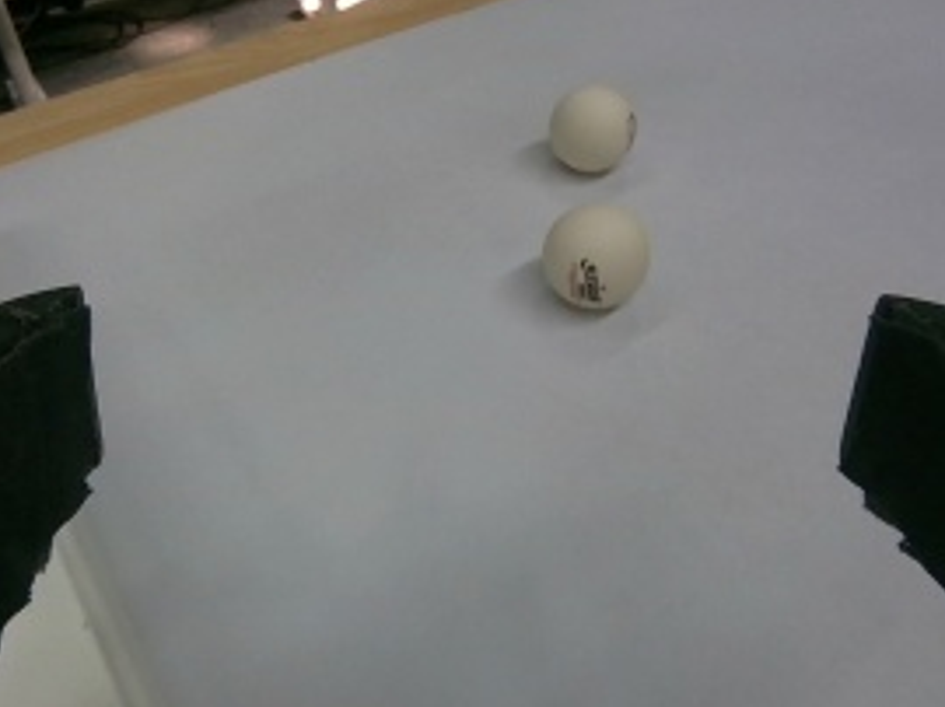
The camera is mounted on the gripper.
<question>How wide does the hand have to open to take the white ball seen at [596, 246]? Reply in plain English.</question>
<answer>The breadth of the white ball seen at [596, 246] is about 3.9 cm.</answer>
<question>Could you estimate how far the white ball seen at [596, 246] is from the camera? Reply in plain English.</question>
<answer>The white ball seen at [596, 246] appears at a camera distance of 27.6 cm.</answer>
